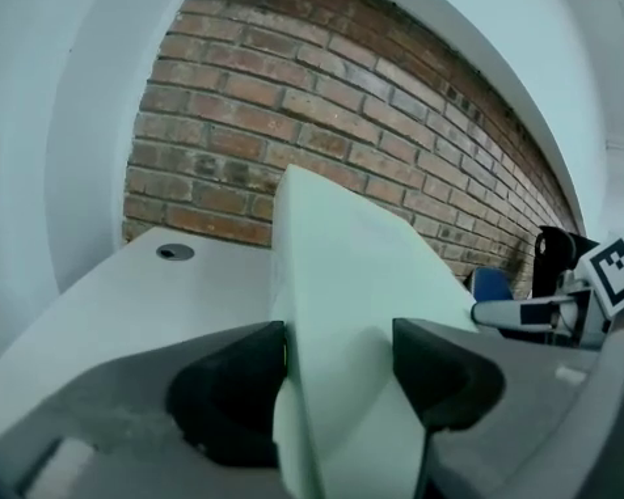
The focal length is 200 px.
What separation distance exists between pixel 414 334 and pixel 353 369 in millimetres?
34

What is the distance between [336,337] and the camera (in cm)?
9.6

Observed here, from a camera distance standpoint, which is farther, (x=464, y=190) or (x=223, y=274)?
(x=464, y=190)

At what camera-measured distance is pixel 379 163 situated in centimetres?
42.0

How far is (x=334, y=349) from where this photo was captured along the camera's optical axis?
0.093 m

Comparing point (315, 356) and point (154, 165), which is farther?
point (154, 165)

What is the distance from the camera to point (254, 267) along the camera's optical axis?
0.363 meters

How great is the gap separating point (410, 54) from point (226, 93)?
45.7cm

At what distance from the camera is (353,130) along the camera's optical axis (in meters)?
0.380

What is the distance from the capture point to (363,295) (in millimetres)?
113

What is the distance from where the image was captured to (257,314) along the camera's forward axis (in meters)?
0.257

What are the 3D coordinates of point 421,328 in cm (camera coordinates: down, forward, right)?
(3.7, 7.9, 4.8)

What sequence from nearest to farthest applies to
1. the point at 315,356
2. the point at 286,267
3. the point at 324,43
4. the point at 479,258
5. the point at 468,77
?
1. the point at 315,356
2. the point at 286,267
3. the point at 324,43
4. the point at 468,77
5. the point at 479,258

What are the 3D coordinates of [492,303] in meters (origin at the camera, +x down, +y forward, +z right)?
(0.058, 0.147, 0.171)

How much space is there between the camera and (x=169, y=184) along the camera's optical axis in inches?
13.91

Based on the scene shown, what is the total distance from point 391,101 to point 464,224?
1.544 ft

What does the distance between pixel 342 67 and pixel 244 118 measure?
0.241 meters

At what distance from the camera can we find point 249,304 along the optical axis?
0.271 m

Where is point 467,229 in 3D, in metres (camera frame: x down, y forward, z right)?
(-0.054, 0.565, 0.535)

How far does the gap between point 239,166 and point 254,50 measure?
0.811ft

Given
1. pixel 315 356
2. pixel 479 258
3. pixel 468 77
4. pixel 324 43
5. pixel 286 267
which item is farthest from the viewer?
pixel 479 258

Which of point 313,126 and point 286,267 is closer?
point 286,267

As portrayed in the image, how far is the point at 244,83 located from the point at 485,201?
814 mm
